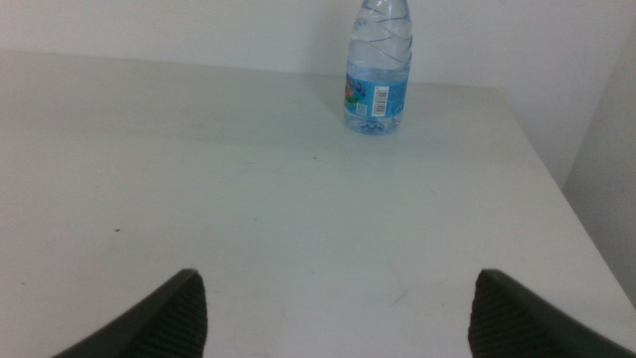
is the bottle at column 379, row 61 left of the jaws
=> No
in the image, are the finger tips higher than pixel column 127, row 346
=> Yes.
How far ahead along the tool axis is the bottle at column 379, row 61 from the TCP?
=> Roughly 0.356 metres.
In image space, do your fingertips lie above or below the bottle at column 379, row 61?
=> Below.
